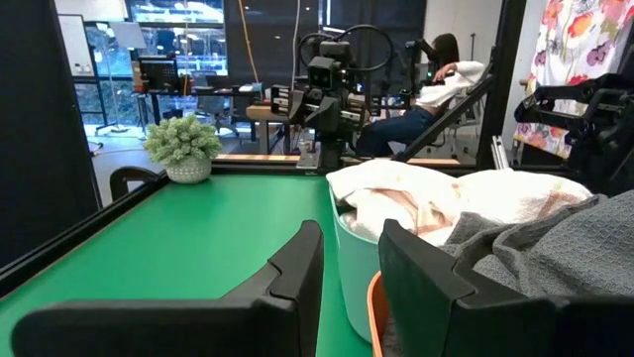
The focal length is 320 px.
Between the surface at (237, 277) and the surface at (501, 65), the lens is nearest to the surface at (237, 277).
Behind the surface at (429, 334), at a greater camera distance, sits the surface at (274, 90), by 541 mm.
The range from the camera to the surface at (294, 115) is 575 mm.
The depth of the surface at (353, 82) is 576 mm.
Relative to the camera, the surface at (283, 99) sits at a depth of 600 mm.
A string stretched from the surface at (237, 277) to the surface at (283, 99) would measure 355 mm.
As the crow flies, the surface at (353, 82) to the surface at (501, 65) is 344 mm.
